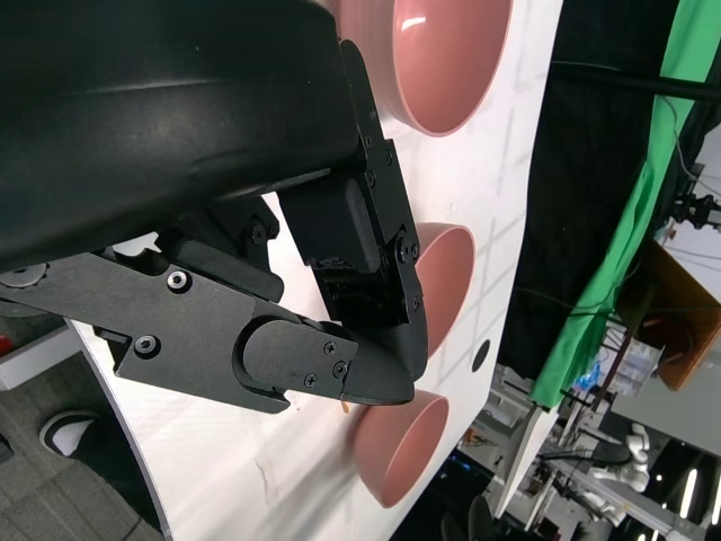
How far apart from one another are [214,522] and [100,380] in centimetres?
16.2

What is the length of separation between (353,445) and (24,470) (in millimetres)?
873

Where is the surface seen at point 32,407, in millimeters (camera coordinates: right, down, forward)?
(-667, 273, 880)

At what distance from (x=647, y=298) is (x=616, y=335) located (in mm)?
128

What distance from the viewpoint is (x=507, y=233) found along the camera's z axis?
23.08 inches

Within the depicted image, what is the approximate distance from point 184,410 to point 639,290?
3.737 ft

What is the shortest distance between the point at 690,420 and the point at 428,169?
1378 mm

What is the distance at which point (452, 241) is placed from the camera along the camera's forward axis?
0.336m

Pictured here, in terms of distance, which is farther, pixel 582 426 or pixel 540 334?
pixel 582 426

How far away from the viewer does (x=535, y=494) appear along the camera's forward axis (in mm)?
3749

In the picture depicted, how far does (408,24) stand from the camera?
26.6cm

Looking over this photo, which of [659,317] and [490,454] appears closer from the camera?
[659,317]

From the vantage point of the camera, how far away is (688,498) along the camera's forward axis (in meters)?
3.359

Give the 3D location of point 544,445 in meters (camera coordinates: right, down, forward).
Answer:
(1.116, 1.099, 2.780)

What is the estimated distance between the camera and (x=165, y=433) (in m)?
0.242

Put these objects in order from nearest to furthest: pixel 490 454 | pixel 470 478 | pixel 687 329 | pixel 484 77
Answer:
pixel 484 77, pixel 687 329, pixel 470 478, pixel 490 454

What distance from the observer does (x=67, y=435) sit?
0.924m

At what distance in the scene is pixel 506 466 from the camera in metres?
1.399

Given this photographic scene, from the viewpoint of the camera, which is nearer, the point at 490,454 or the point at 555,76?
the point at 555,76

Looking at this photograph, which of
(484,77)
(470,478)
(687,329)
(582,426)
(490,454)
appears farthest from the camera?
(582,426)

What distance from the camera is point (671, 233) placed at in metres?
1.436

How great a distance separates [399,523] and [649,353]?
638 millimetres

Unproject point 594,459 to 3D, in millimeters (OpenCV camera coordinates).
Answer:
(1334, 1107, 2593)
